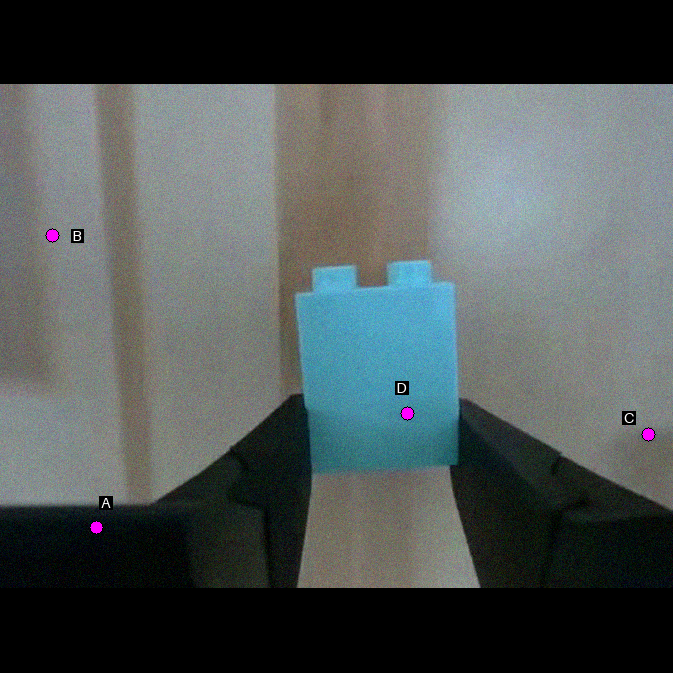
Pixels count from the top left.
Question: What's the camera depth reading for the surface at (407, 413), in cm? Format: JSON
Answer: {"result_cm": 9.1}

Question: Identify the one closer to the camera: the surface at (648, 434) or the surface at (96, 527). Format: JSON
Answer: {"result": "surface at (96, 527)"}

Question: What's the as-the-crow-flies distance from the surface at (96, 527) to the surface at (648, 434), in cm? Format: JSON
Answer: {"result_cm": 13.7}

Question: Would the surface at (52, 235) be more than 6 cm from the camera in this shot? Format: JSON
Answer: {"result": true}

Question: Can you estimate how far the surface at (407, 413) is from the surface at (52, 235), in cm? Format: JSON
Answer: {"result_cm": 9.9}

